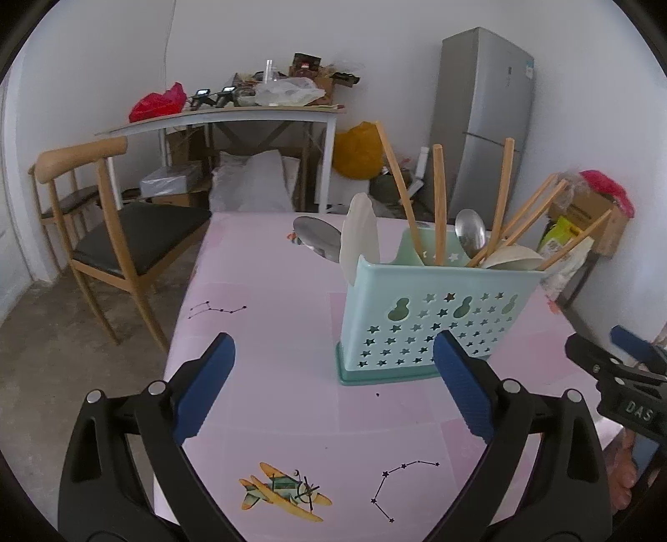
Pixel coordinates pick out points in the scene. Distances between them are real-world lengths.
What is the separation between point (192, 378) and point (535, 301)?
52.8 cm

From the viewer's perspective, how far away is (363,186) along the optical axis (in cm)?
175.1

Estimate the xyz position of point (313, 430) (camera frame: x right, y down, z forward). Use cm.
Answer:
(-1.9, 14.5, 19.3)

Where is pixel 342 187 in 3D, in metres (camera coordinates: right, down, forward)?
(0.048, -0.547, 1.747)

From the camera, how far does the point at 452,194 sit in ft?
5.597

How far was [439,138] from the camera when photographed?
1.785 meters

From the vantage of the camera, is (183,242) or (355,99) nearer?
(183,242)

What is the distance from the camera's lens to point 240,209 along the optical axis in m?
1.426

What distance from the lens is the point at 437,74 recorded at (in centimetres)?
163.2

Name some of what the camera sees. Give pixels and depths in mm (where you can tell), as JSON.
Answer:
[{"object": "mint-green utensil holder", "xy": [430, 317], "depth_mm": 194}, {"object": "wooden chair", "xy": [113, 234]}, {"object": "cluttered white side table", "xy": [234, 117], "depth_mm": 796}, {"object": "pink table", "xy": [271, 334], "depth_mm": 280}, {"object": "metal spoon bowl", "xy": [319, 240]}]

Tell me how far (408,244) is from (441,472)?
0.734 ft

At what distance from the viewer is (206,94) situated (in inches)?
45.10

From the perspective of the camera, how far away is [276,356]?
25.5 centimetres

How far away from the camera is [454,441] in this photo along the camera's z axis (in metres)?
0.183

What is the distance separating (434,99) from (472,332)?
228.2cm

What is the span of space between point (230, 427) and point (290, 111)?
0.938 meters

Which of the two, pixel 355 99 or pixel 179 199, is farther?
pixel 355 99

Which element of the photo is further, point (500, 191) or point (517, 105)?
point (517, 105)
